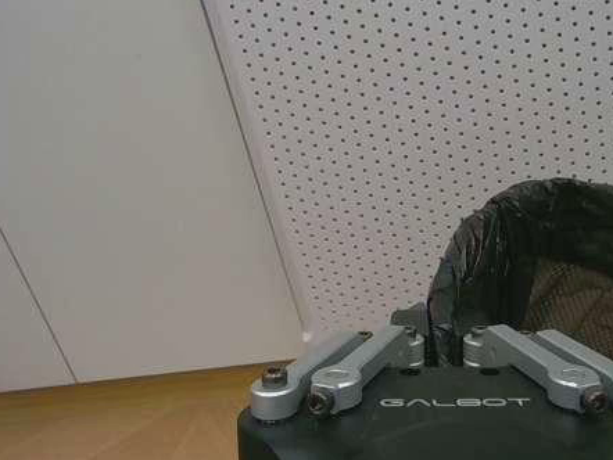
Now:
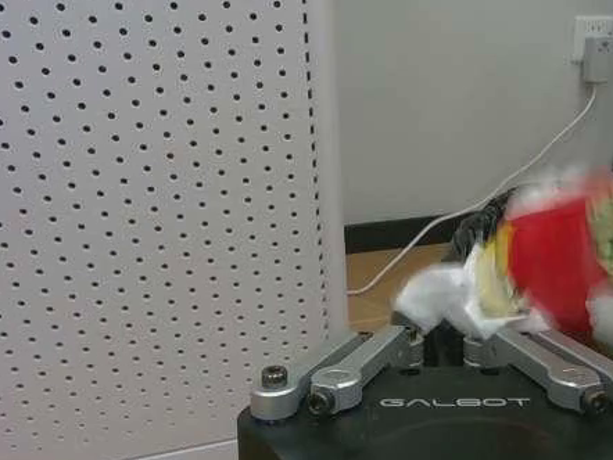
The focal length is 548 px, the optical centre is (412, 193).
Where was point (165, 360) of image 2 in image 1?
hidden
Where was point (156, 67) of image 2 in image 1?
[610, 63]
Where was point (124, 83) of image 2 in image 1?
[591, 77]
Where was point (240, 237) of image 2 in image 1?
out of view
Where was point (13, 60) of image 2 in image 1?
[529, 71]
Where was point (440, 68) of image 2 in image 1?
out of view
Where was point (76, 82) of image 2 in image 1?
[562, 79]
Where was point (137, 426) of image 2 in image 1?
hidden
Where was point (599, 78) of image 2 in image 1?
out of view
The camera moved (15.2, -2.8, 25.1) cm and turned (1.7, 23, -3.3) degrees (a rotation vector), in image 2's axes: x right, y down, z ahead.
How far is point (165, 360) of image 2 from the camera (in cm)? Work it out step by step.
Same point in image 1: hidden, so can't triangulate
Depth ≈ 45.2 cm
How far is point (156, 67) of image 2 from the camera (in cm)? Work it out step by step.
Same point in image 1: (610, 63)
Lens distortion: small
Without the rotation = (610, 63) rotated by (-1.7, -23, 3.3) degrees = (388, 92)
Disparity in x = 388 - 156 = 232 px
Pixels from centre = 388 - 412 = -24 px
Depth = (focal length * move right - pixels from centre * move ahead) / disparity = (548 * 15.2 - (-24) * 25.1) / 232 = (8329.6 - (-602.4)) / 232 = 8932 / 232 = 38.5 cm
